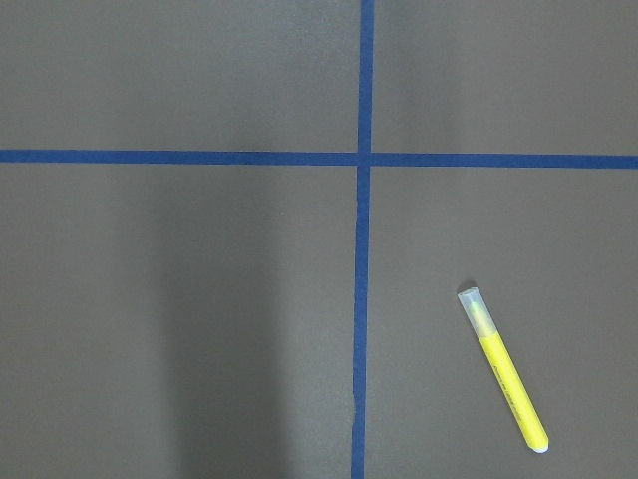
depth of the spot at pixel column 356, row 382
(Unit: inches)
14.1in.
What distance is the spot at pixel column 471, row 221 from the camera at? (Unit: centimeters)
35.2cm.
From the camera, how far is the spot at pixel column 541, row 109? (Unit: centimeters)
34.7cm.
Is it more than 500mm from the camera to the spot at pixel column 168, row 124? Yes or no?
No.
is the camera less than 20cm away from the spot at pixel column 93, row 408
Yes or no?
No.
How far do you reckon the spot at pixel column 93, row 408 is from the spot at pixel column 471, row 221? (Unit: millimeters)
331mm.
